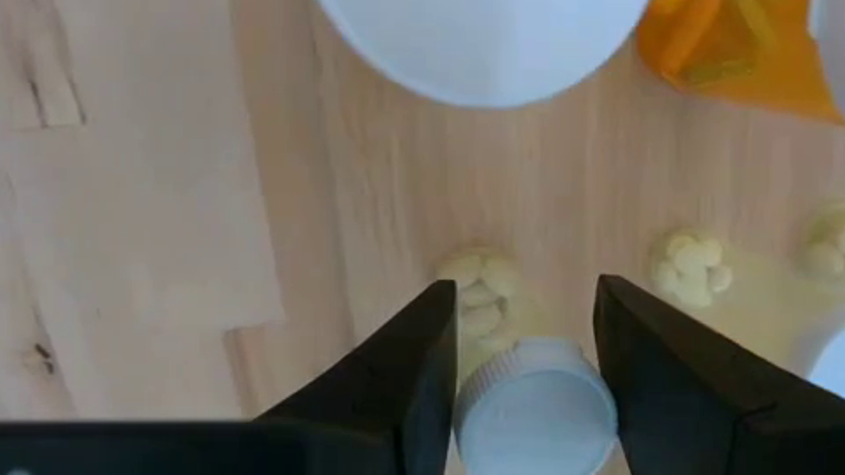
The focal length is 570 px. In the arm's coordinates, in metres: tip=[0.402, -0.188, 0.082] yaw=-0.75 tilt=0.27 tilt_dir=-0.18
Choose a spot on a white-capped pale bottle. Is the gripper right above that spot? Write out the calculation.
White-capped pale bottle: pixel (536, 417)
Spot straight below the gripper: (528, 302)
Error right in the image: about -0.005 m
Error up in the image: about -0.011 m
Image right, in the arm's axes = (cos(yaw), sin(yaw)) = (cos(-0.75), sin(-0.75)) = (0.732, -0.682)
Image up, in the arm's axes = (-sin(yaw), cos(yaw)) = (0.682, 0.732)
Move = error right * image right + error up * image up = -0.005 * (0.732, -0.682) + (-0.011) * (0.682, 0.732) = (-0.011, -0.005) m
Goal = tip + move = (0.402, -0.188) + (-0.011, -0.005) = (0.391, -0.193) m
Length of the move = sqrt((-0.011)^2 + (-0.005)^2) = 0.012 m
Lined up (within 0.02 m)? 0.012 < 0.02, so yes
